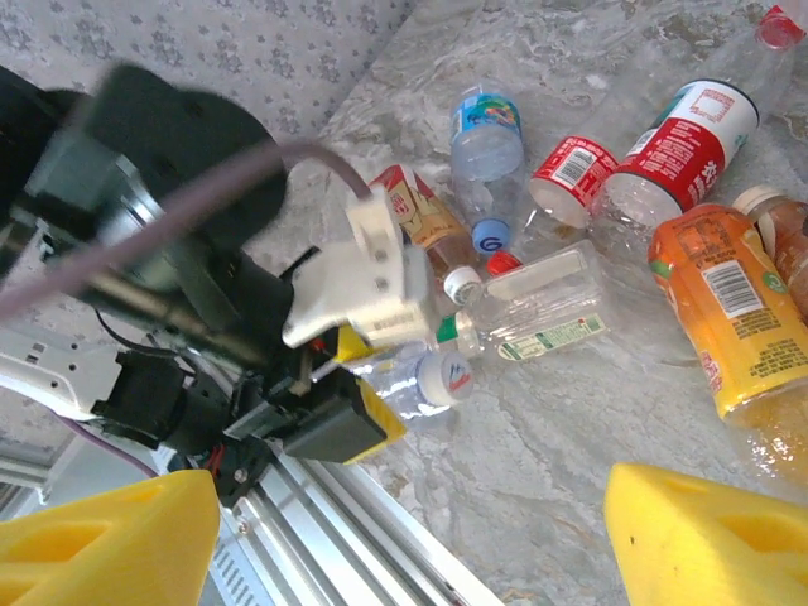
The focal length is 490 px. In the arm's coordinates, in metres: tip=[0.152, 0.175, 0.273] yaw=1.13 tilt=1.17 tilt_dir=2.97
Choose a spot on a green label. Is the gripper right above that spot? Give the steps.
Green label: at (568, 333)
Spot straight below the gripper: (663, 605)
Offset right in the picture: about -0.007 m
Offset up in the picture: about 0.167 m
Picture right, in the arm's axes = (cos(yaw), sin(yaw)) = (cos(1.13), sin(1.13)) = (0.427, 0.904)
Picture up, in the arm's axes = (-sin(yaw), cos(yaw)) = (-0.904, 0.427)
Move = offset right * picture right + offset up * picture up = -0.007 * (0.427, 0.904) + 0.167 * (-0.904, 0.427) = (-0.154, 0.065) m
Target = tip + move = (0.152, 0.175) + (-0.154, 0.065) = (-0.002, 0.240) m
Distance to move = sqrt((-0.154)^2 + 0.065^2) = 0.167 m
Lined up (within 0.02 m)? 0.167 >= 0.02, so no
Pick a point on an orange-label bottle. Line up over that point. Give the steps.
Orange-label bottle: at (713, 270)
Spot straight below the gripper: (663, 605)
Offset right in the picture: about 0.088 m
Offset up in the picture: about 0.155 m
Picture right, in the arm's axes = (cos(yaw), sin(yaw)) = (cos(1.13), sin(1.13)) = (0.427, 0.904)
Picture up, in the arm's axes = (-sin(yaw), cos(yaw)) = (-0.904, 0.427)
Move = offset right * picture right + offset up * picture up = 0.088 * (0.427, 0.904) + 0.155 * (-0.904, 0.427) = (-0.103, 0.146) m
Target = tip + move = (0.152, 0.175) + (-0.103, 0.146) = (0.049, 0.321) m
Distance to move = sqrt((-0.103)^2 + 0.146^2) = 0.179 m
Already lined up (within 0.02 m)? 0.179 >= 0.02, so no
